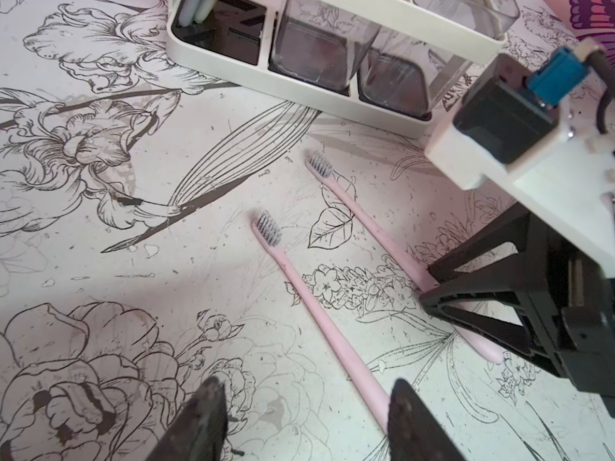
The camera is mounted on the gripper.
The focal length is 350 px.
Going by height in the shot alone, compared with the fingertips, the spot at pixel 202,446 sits lower.
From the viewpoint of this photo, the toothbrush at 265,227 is 21 cm away.
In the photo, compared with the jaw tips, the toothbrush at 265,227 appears higher.
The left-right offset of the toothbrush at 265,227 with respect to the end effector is 3 cm left.
